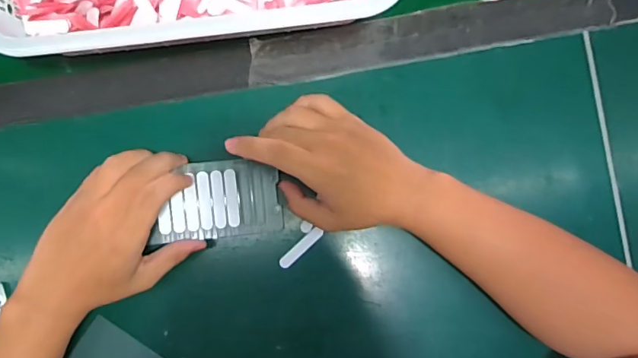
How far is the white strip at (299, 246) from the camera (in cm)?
41.9
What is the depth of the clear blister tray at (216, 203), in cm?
40.3
